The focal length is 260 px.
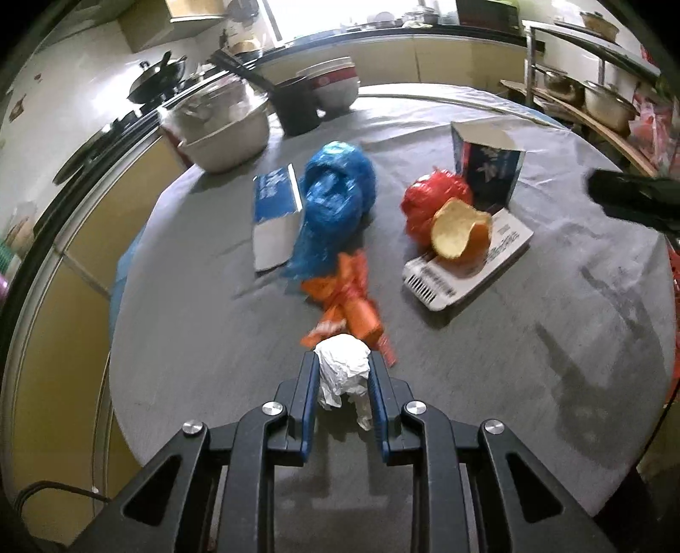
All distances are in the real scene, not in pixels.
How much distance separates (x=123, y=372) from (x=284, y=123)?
18.14 inches

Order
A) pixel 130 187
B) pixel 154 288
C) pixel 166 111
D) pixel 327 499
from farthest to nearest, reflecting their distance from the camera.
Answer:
1. pixel 130 187
2. pixel 166 111
3. pixel 154 288
4. pixel 327 499

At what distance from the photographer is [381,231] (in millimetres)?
228

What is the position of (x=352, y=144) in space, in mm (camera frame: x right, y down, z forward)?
(20, -214, 336)

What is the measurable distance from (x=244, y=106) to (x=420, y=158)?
0.291 meters

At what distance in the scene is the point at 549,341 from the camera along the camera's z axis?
0.458 ft

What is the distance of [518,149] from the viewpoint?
0.154 meters

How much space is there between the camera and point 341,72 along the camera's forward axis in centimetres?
35.0

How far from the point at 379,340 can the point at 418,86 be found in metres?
0.651

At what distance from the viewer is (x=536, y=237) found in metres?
0.186

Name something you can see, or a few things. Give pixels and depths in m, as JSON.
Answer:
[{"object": "crumpled white paper wad", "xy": [342, 362], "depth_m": 0.120}, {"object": "cloth-covered table", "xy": [553, 340], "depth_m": 0.139}, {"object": "flat carton", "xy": [468, 272], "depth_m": 0.168}]

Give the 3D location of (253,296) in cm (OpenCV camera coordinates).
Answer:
(-7.5, 0.4, 22.3)

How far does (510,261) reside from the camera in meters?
0.181

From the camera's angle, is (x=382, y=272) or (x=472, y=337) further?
(x=382, y=272)

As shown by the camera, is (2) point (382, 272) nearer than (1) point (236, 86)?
Yes

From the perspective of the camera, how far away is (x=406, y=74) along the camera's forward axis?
102.0cm

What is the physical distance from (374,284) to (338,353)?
0.090 meters

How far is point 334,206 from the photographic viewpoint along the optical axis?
0.615 feet
